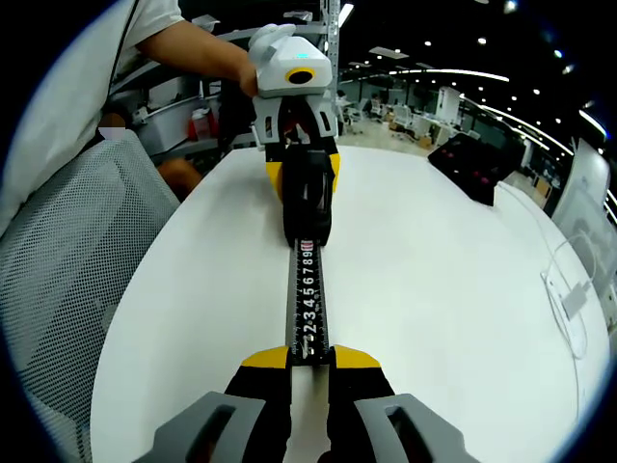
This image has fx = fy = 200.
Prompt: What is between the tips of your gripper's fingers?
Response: The end of a ruler or tape measure

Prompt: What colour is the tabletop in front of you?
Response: The tabletop is white.

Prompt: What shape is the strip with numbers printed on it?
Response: It is a long, narrow, straight strip.

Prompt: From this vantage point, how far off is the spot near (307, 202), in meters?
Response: 0.172 meters

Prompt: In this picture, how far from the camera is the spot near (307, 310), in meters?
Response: 0.137 meters

